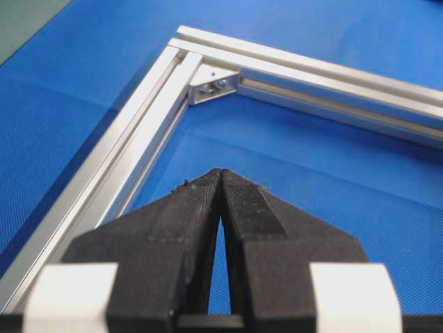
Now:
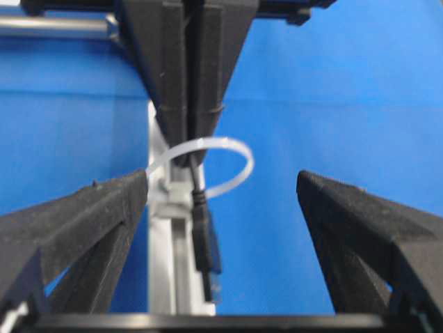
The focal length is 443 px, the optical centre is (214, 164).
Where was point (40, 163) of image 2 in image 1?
[417, 282]
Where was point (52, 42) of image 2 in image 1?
[412, 147]
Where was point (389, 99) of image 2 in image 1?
out of view
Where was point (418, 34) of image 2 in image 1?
out of view
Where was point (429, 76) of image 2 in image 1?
out of view
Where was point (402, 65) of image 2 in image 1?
out of view
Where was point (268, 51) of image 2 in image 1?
out of view
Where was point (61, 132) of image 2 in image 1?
[434, 252]
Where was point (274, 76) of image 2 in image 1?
out of view
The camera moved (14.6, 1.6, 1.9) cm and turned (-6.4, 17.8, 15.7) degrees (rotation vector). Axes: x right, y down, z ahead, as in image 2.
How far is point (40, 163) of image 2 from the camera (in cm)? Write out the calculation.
Match in image 1: (417, 282)
Lens distortion: small
Without the rotation = (417, 282) rotated by (6.4, -17.8, -15.7) degrees = (281, 187)
Parallax in x = 281 - 40 = 241 px
Pixels from centre = 281 - 214 = 67 px
Depth = (focal length · move right - pixels from centre · move ahead) / parallax = (443 · 14.6 - 67 · 1.9) / 241 = (6467.8 - 127.3) / 241 = 6340.5 / 241 = 26.3 cm
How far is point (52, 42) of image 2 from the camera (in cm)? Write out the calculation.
Match in image 1: (412, 147)
Lens distortion: small
Without the rotation = (412, 147) rotated by (6.4, -17.8, -15.7) degrees = (249, 69)
Parallax in x = 249 - 52 = 197 px
Pixels from centre = 249 - 214 = 35 px
Depth = (focal length · move right - pixels from centre · move ahead) / parallax = (443 · 14.6 - 35 · 1.9) / 197 = (6467.8 - 66.5) / 197 = 6401.3 / 197 = 32.5 cm
